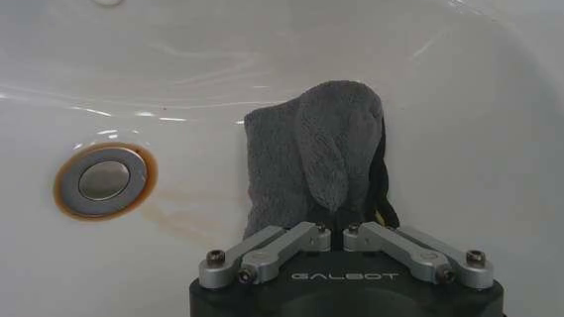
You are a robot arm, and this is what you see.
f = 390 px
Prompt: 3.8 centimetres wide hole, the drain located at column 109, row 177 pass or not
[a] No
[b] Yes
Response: a

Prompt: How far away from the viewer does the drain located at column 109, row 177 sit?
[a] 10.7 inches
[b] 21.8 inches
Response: a

